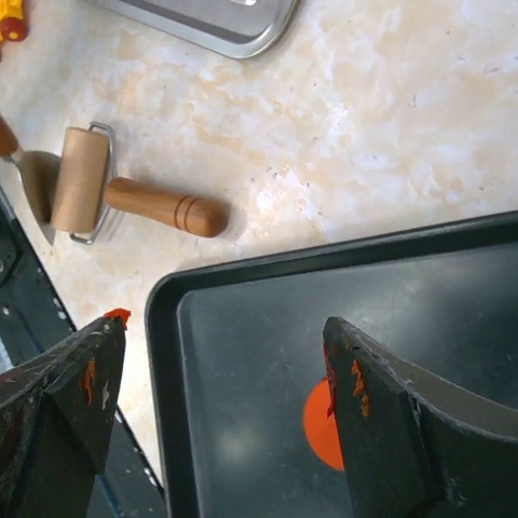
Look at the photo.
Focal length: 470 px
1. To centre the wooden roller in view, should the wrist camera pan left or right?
Left.
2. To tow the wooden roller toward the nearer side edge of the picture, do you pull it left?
Yes.
